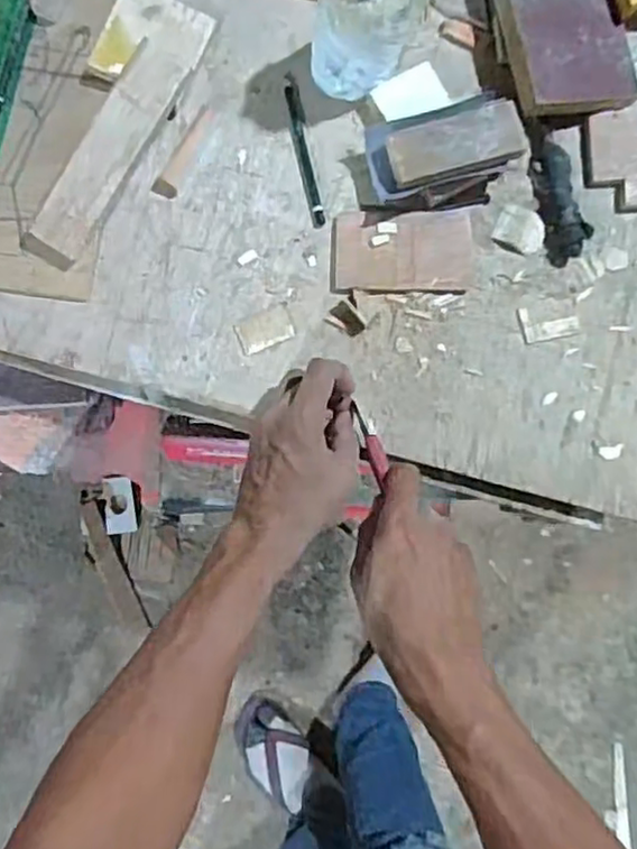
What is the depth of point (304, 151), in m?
0.56
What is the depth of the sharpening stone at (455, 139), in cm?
52.6
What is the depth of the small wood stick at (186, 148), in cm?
57.1
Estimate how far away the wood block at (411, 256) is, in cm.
55.2
